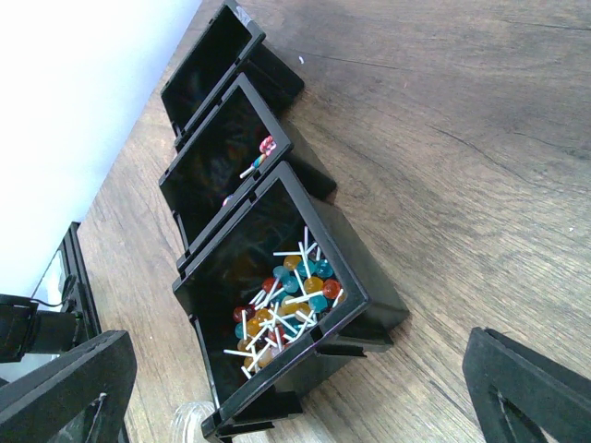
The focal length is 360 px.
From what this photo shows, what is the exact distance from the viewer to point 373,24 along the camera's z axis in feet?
1.13

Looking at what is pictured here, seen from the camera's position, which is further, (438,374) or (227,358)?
(227,358)

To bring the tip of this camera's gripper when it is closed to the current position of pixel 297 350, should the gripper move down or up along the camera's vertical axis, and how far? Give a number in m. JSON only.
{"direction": "down", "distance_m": 0.034}

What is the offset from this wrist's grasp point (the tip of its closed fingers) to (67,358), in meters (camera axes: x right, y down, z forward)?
(-0.049, -0.006, -0.021)

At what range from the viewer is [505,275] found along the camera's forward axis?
208 mm

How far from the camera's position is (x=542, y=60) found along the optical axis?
9.10 inches

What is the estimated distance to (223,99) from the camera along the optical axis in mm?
329

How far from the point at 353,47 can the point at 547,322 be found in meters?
0.29

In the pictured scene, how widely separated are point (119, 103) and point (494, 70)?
0.69 m

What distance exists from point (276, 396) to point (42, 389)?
8.12 inches

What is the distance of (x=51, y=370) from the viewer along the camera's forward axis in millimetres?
69

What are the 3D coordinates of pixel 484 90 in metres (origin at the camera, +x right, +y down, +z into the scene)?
(0.134, -0.092, 0.251)

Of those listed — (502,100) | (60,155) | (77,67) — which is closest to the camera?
(502,100)

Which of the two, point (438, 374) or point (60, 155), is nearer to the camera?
point (438, 374)

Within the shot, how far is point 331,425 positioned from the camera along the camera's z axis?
0.25m

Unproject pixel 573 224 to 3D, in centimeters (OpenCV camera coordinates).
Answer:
(15.3, 0.2, 19.4)

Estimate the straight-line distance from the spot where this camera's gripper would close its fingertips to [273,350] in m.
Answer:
0.20

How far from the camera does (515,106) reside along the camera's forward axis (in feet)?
0.77

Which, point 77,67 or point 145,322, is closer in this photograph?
point 145,322

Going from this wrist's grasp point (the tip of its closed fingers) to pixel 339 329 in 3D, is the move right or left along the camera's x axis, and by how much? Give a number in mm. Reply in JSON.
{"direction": "right", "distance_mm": 21}

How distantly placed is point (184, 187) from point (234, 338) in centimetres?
16.2

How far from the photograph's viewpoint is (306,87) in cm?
38.4

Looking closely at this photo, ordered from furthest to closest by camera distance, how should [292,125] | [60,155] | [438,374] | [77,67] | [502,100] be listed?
1. [60,155]
2. [77,67]
3. [292,125]
4. [502,100]
5. [438,374]

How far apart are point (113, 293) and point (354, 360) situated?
1.406ft

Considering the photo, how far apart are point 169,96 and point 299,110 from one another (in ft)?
0.58

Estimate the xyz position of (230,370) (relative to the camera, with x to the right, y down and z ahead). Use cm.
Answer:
(-5.2, 12.2, 29.3)

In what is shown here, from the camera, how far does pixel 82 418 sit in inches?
3.07
